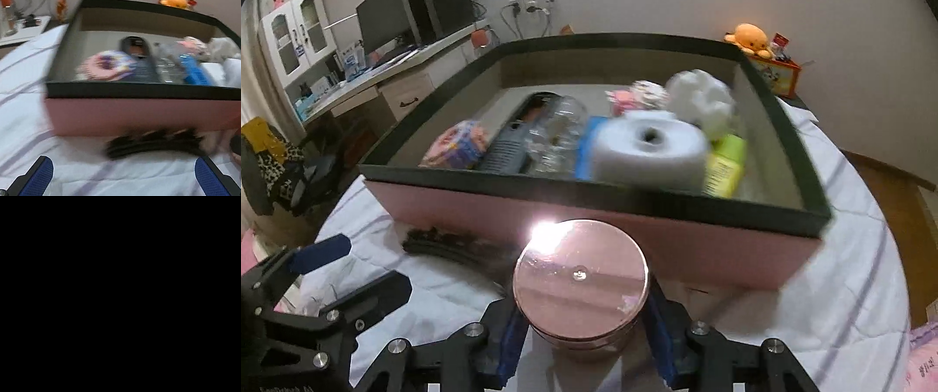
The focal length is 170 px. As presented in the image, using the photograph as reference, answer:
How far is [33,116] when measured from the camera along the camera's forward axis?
150 mm

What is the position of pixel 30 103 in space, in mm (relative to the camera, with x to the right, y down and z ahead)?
(-94, 4, 162)

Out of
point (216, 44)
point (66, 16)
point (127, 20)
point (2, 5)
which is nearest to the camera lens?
point (216, 44)

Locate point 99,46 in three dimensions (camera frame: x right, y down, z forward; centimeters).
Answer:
(-3.1, -7.8, 24.9)

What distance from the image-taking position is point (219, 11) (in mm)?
1231

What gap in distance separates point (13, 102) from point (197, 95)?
17.7 centimetres

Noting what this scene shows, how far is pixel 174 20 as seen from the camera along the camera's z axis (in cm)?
29.8

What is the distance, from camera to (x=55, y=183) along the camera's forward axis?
0.110 meters

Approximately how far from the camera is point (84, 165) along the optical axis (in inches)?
4.89

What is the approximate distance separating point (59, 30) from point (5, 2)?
2.623 ft

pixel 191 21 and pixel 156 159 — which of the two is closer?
pixel 156 159

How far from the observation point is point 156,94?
4.65 inches

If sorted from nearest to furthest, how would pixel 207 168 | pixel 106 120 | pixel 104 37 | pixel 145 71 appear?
pixel 207 168 < pixel 106 120 < pixel 145 71 < pixel 104 37

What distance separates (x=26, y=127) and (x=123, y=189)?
0.336 feet

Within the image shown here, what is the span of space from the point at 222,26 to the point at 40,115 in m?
0.345

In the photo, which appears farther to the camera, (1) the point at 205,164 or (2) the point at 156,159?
(2) the point at 156,159

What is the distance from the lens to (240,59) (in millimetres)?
201

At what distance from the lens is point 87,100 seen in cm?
11.5

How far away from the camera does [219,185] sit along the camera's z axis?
68 mm

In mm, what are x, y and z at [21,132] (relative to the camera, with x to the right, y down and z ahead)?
(-91, 30, 136)

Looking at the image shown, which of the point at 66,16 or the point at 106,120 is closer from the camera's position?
the point at 106,120

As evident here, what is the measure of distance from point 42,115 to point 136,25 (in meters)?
0.235

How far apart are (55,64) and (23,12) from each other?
1.259 meters
